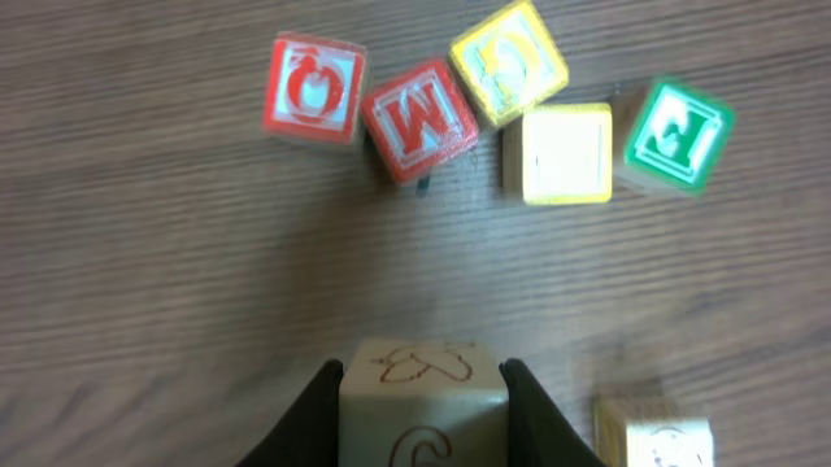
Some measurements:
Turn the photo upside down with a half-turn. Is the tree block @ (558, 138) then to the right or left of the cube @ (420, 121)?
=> left
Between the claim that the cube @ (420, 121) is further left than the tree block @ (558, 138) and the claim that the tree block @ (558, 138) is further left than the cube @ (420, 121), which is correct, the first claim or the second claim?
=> the first claim
